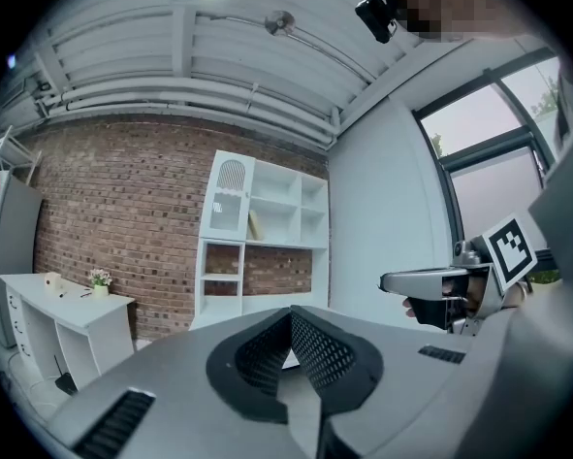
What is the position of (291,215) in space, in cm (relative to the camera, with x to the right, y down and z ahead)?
(4.2, -12.1, 129.0)

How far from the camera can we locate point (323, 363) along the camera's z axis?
61 millimetres

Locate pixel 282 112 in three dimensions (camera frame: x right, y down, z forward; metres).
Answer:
(-0.052, -1.285, 1.364)

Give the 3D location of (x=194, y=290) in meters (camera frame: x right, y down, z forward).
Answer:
(-0.764, 0.499, 1.047)

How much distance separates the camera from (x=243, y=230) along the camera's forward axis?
96.7 cm

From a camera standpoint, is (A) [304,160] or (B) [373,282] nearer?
(B) [373,282]

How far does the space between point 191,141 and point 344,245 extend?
6.263 feet

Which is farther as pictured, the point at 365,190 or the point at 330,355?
the point at 365,190

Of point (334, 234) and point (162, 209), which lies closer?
point (162, 209)

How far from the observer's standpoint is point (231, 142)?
1358 millimetres

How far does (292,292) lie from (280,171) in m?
1.150

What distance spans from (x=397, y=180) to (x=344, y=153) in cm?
80.6

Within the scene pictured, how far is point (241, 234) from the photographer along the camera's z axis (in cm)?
95.6

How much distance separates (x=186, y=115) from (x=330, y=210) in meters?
1.988

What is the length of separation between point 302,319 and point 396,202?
1328 millimetres

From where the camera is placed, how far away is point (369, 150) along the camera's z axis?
4.195 feet

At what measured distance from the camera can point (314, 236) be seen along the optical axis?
1.399 m

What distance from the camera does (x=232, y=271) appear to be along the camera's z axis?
46.81 inches

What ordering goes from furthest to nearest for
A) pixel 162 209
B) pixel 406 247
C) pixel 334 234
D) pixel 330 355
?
1. pixel 334 234
2. pixel 162 209
3. pixel 406 247
4. pixel 330 355

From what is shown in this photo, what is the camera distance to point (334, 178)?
1746 mm

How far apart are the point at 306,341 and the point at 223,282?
4.090ft

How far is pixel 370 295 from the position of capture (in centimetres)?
112.8

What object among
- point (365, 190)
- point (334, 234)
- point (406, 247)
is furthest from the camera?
point (334, 234)
